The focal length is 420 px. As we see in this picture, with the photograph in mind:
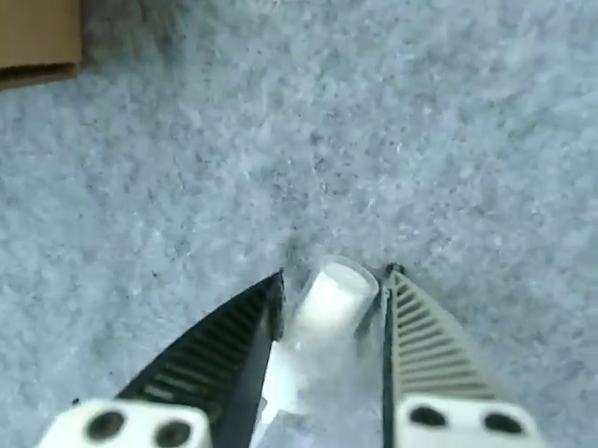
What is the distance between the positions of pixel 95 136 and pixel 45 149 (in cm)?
1.7

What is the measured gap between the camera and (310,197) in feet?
0.37

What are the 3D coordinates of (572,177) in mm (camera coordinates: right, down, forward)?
(65, -11, 101)

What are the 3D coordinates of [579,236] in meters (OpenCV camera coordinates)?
(0.070, 0.003, 0.106)

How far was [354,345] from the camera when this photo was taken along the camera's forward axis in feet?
0.40

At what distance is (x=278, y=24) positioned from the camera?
9.7 cm

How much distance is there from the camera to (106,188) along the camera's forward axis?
120 millimetres

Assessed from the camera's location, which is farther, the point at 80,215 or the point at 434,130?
the point at 80,215

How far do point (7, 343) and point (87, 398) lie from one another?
3.5 cm

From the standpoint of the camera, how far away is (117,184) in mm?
119

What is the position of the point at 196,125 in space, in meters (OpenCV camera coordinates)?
(-0.026, -0.025, 0.109)

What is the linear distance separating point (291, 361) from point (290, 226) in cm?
4.1

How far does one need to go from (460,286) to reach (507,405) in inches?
1.74

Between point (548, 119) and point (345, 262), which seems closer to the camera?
point (548, 119)

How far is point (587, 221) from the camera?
10.4 cm

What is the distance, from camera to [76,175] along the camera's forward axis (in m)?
0.12

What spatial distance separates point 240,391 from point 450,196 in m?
0.07

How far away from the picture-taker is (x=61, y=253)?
0.433 feet

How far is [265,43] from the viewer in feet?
0.32

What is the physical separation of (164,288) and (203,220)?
0.092 feet
